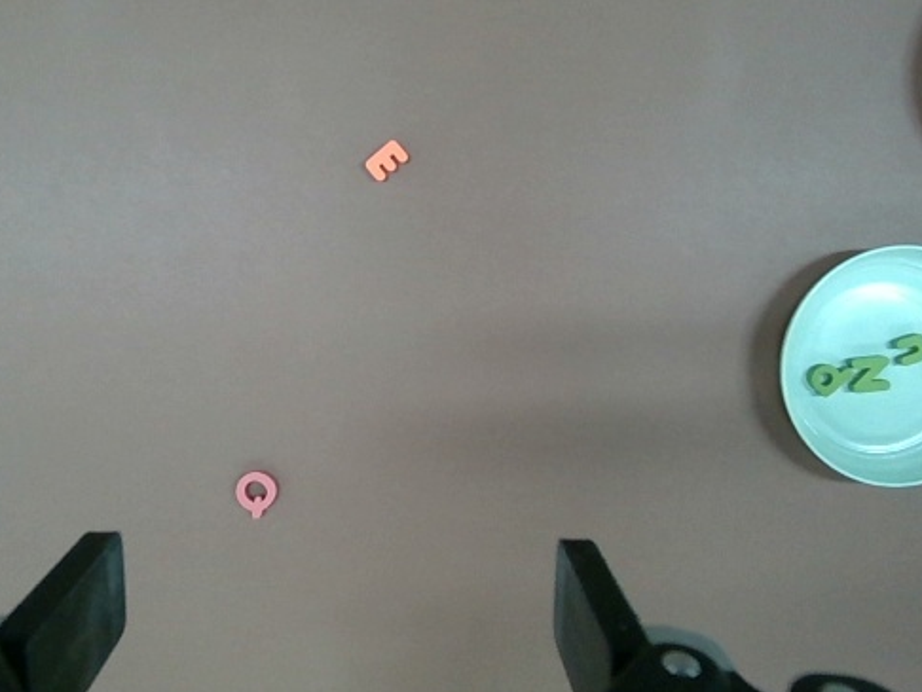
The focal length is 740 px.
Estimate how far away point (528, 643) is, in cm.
62.2
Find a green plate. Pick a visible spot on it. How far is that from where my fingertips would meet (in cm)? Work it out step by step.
Where the fingertips would meet: pixel (340, 574), depth ≈ 16.4 cm
Green plate: pixel (905, 425), depth ≈ 61.6 cm
Forward = object depth - fingertip depth = 61.6 - 16.4 = 45.2 cm
Right of the fingertips ≈ 44.9 cm
Down from the fingertips ≈ 4.7 cm
Straight-line distance = √(forward² + right² + down²) = √(45.2² + 44.9² + 4.7²) = 63.9 cm
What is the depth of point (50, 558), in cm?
60.8
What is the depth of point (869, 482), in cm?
59.8
